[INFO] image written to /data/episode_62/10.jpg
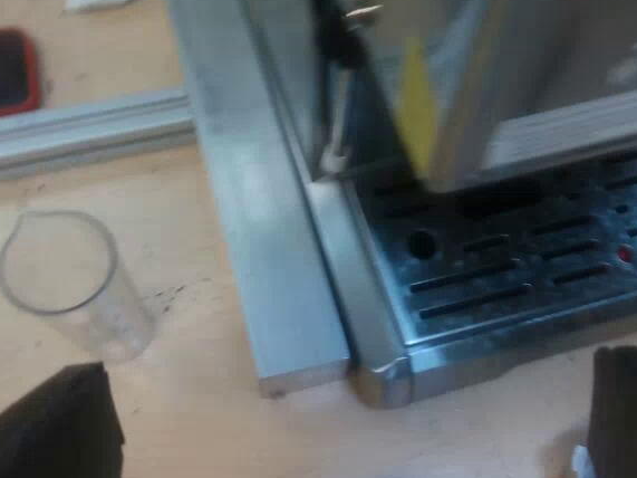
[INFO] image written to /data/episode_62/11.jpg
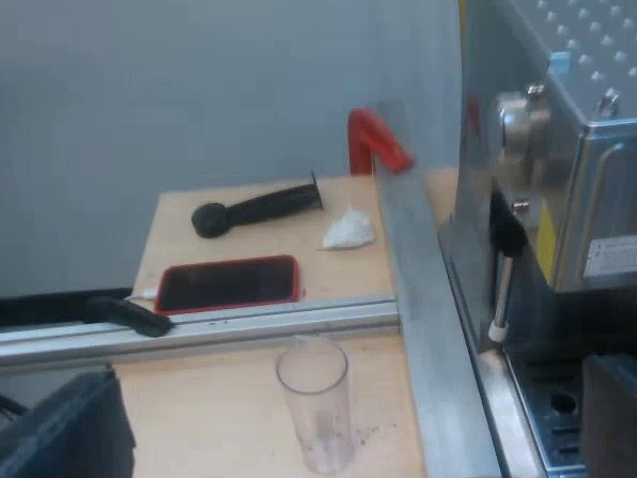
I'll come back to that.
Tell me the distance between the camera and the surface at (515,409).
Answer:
approximately 48.4 centimetres
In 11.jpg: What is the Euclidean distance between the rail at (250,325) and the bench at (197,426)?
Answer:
approximately 10.4 centimetres
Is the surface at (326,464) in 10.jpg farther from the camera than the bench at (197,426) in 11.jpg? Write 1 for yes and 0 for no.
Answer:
0
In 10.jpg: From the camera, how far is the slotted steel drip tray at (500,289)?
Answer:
approximately 38.1 centimetres
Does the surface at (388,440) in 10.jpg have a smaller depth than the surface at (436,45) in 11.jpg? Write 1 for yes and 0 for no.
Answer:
1
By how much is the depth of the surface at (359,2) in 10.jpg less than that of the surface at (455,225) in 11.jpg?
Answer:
36.5 centimetres
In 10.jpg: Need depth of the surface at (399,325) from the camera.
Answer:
approximately 36.9 centimetres
